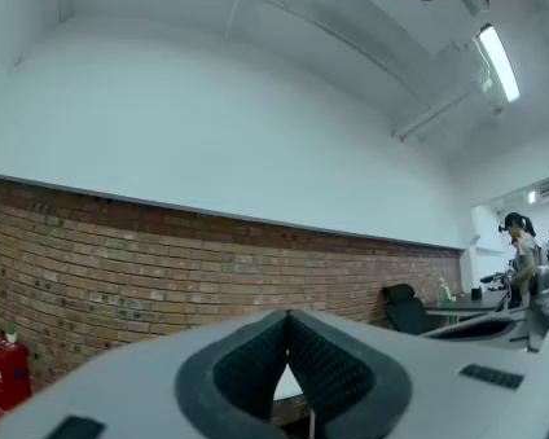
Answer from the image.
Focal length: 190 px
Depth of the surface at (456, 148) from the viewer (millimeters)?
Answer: Looks like 2463 millimeters.
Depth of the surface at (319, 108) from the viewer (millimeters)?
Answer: Looks like 1573 millimeters.
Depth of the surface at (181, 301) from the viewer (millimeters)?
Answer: Looks like 917 millimeters.
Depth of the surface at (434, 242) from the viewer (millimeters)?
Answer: Looks like 1834 millimeters.
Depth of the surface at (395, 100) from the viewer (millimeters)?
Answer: Looks like 1937 millimeters.
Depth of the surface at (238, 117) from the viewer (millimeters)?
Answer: Looks like 1196 millimeters.
